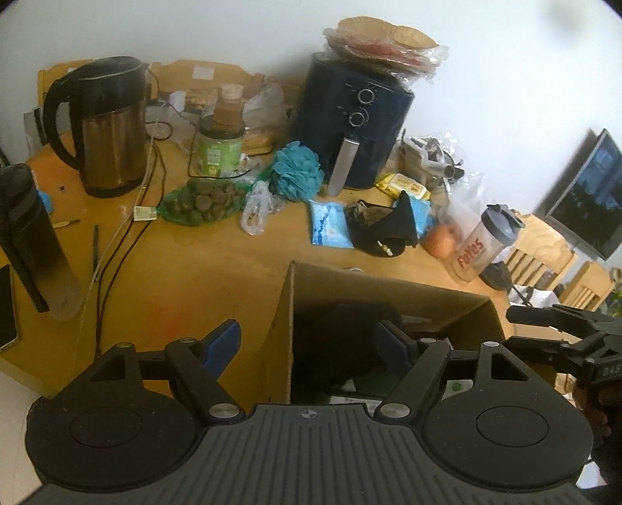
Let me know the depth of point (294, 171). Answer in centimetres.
around 51.9 cm
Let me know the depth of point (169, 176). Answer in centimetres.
around 53.2 cm
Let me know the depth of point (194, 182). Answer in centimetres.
around 47.4 cm
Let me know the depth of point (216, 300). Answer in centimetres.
around 39.0 cm
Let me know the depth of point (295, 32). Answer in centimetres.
around 66.7 cm
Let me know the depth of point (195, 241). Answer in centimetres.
around 44.5 cm
